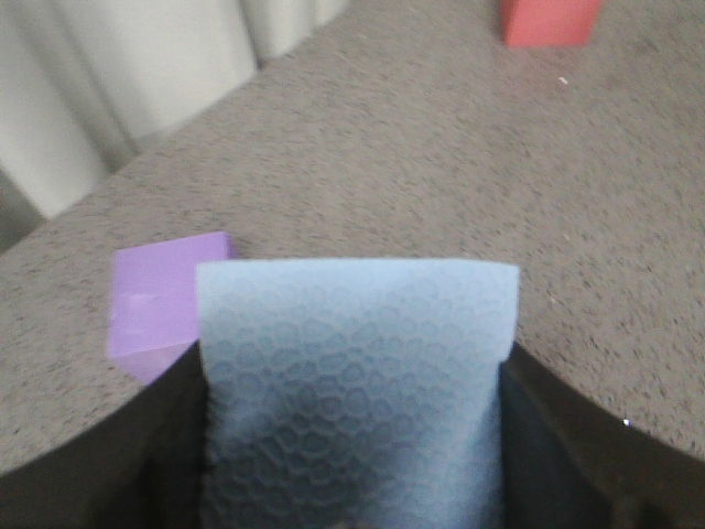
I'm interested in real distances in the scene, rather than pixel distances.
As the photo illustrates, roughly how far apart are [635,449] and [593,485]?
0.44 inches

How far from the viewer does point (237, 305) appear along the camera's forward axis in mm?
93

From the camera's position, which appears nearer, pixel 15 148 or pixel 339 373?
pixel 339 373

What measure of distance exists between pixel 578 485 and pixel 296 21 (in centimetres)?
42.4

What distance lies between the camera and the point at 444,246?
13.42 inches

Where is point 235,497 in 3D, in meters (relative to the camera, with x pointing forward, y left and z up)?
(0.090, 0.020, -0.043)

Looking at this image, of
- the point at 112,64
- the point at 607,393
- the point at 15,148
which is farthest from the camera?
the point at 112,64

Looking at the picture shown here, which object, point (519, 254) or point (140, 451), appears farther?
point (519, 254)

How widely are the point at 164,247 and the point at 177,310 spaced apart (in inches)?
1.51

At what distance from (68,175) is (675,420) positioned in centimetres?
39.5

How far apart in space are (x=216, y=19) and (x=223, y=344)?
0.334 metres

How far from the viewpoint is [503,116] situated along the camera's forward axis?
0.392 meters

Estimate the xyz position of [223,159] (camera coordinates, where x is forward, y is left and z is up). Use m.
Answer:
(0.389, 0.094, 0.058)

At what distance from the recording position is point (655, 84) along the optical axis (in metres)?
0.398

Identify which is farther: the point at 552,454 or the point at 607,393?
the point at 607,393

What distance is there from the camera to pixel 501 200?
356 millimetres

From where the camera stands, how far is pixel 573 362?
0.299 meters

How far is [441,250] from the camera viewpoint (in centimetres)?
34.0

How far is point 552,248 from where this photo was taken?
0.335 m

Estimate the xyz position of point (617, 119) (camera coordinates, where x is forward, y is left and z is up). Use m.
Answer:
(0.383, -0.186, 0.085)

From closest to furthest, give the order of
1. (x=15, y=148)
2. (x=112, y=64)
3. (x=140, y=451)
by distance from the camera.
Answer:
(x=140, y=451) < (x=15, y=148) < (x=112, y=64)

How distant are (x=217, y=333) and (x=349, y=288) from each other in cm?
2.4

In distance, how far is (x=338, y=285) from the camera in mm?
93
